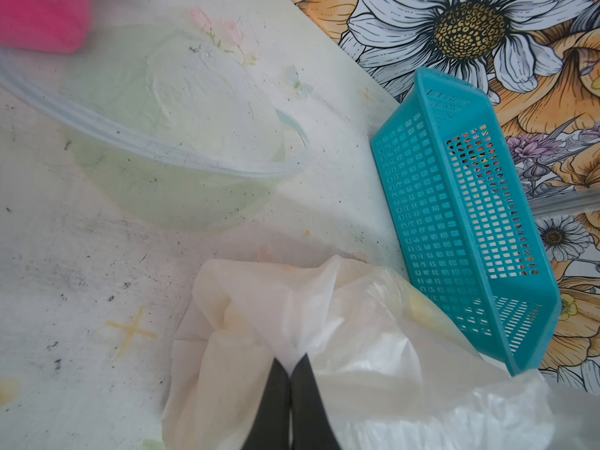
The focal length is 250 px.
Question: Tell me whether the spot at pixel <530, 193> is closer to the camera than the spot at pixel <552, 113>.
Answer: Nope.

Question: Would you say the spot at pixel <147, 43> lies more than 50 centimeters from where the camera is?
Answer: Nope.

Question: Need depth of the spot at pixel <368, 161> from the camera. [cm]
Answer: 38.2 centimeters.

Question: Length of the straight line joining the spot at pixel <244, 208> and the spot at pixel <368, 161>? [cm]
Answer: 22.2 centimeters.

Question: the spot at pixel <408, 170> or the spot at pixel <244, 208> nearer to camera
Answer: The spot at pixel <244, 208>.

